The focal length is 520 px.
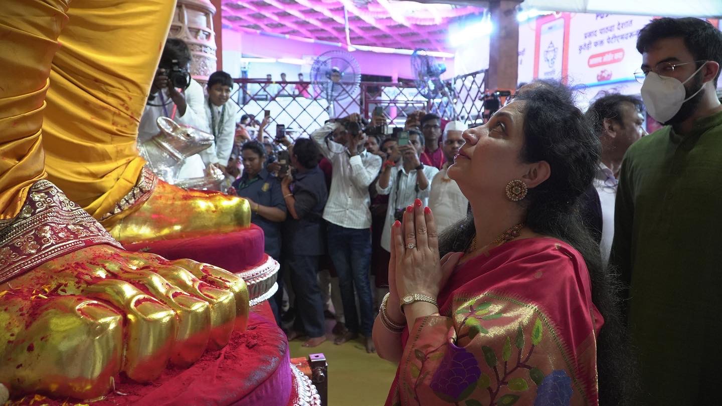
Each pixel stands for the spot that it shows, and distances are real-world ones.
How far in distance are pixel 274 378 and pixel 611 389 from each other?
0.57m

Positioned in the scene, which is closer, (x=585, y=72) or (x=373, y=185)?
(x=373, y=185)

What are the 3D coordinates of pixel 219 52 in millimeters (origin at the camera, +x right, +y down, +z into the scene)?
(-1312, -1395, 4797)

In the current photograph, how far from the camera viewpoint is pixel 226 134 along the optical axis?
284 centimetres

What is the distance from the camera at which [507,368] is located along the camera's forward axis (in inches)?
28.0

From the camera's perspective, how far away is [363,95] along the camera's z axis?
684 centimetres

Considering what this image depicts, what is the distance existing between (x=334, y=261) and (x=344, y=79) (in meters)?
4.39

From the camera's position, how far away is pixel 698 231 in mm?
1303

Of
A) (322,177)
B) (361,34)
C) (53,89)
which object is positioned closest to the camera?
(53,89)

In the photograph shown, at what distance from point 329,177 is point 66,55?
8.60ft

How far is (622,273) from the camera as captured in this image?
1.55m

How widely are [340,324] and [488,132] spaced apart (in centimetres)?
268

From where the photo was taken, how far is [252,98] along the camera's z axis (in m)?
6.48

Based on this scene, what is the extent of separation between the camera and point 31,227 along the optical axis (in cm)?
78

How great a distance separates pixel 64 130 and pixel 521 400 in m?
0.97

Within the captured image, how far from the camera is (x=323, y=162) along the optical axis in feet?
12.2

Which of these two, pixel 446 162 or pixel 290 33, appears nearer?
pixel 446 162

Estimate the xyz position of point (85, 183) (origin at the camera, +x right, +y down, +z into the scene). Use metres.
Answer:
(-0.55, -0.04, 1.04)

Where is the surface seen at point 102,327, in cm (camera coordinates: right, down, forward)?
(-31, 15, 63)

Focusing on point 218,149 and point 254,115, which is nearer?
point 218,149

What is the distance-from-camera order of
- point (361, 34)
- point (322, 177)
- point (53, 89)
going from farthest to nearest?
point (361, 34)
point (322, 177)
point (53, 89)

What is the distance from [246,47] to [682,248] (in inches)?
465

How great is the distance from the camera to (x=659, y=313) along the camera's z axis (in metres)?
1.36
